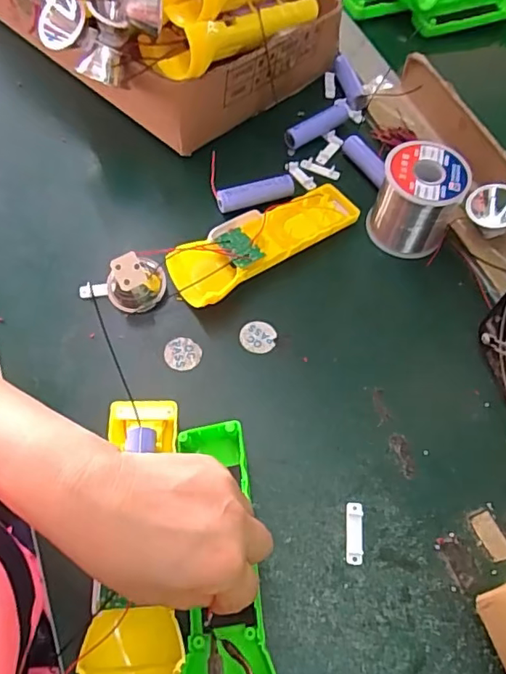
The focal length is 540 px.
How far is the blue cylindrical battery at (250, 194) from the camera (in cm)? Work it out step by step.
Edges: (216, 203), (294, 184)
Actual size ≈ 6.9 cm
Apparent size = √((294 − 216)² + (203 − 184)²) = 80 px
Depth = focal length × actual size ÷ apparent size = 540 × 6.9 ÷ 80 = 46.6 cm
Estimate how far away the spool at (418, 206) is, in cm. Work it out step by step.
Edges: (439, 143), (400, 259)
Actual size ≈ 10.0 cm
Apparent size = √((439 − 400)² + (259 − 143)²) = 122 px
Depth = focal length × actual size ÷ apparent size = 540 × 10.0 ÷ 122 = 44.3 cm
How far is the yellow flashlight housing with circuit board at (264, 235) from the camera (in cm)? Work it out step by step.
Edges: (174, 287), (349, 199)
Actual size ≈ 15.6 cm
Apparent size = √((349 − 174)² + (287 − 199)²) = 196 px
Depth = focal length × actual size ÷ apparent size = 540 × 15.6 ÷ 196 = 43.0 cm
